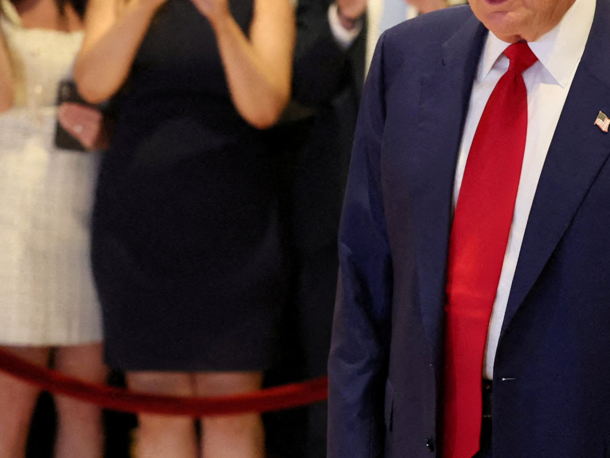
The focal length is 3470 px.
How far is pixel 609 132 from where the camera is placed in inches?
184

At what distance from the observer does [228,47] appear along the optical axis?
7.93m

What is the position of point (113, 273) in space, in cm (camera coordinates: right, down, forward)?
(-44, 10, 812)

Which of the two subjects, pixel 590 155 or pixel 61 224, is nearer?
pixel 590 155

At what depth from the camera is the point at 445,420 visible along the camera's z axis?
4.85 m

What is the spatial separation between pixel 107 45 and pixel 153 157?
0.28 meters

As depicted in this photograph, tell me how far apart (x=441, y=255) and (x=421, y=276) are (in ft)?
0.13

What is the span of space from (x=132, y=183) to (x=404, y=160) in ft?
10.6

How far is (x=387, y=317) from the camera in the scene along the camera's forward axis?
5126mm

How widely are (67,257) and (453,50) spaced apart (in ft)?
11.2

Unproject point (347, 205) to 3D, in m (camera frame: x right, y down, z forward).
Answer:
(0.06, -0.03, 5.17)

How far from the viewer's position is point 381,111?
5101mm

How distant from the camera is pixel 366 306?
5120 mm

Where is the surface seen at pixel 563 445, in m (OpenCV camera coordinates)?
(0.35, 0.29, 4.67)

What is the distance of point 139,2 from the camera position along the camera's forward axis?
26.4 ft

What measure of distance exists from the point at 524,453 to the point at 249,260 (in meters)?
3.49

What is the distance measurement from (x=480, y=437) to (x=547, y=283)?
0.82 feet

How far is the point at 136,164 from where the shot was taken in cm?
809

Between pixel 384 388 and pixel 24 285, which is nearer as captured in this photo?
pixel 384 388

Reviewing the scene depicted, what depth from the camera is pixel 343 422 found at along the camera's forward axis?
5.05m

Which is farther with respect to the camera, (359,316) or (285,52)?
(285,52)
